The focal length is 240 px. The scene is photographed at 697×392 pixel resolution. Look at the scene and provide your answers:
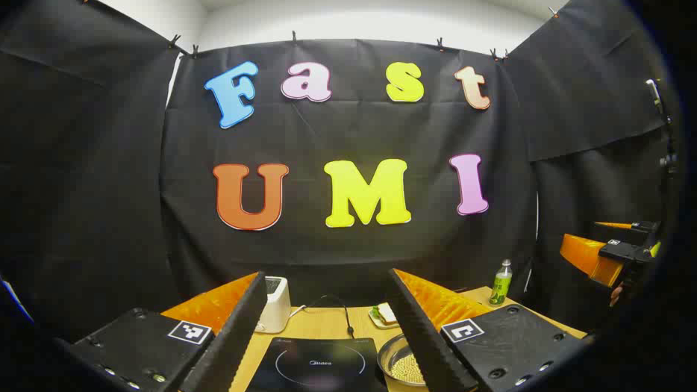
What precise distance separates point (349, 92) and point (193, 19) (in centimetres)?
199.7

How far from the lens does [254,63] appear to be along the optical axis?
3.090ft

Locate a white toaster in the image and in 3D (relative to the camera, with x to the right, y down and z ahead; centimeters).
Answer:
(273,305), at (-19.8, 35.2, 57.5)

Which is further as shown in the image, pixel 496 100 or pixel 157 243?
pixel 496 100

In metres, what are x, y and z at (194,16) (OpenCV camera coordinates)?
(-1.463, -1.918, 1.261)

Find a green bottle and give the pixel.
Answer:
[501,283]

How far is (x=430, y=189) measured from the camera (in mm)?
958

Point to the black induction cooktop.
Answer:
(318, 376)

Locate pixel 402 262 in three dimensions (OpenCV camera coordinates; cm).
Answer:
(22.2, 31.0, 92.3)

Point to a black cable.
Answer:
(351,331)

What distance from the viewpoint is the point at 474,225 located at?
94.1 centimetres

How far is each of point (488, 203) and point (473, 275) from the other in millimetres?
375

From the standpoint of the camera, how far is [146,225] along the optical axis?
67.8 centimetres

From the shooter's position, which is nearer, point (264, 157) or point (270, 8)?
point (264, 157)

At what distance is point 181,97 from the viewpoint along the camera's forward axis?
83.5 centimetres

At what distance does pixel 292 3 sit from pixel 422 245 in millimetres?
2434

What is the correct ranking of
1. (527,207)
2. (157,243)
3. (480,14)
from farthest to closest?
1. (480,14)
2. (527,207)
3. (157,243)

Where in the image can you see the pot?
[398,363]

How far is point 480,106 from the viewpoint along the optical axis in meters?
0.99

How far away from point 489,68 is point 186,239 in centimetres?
180.7

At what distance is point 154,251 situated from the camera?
0.69m

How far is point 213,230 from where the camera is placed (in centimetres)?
83.7
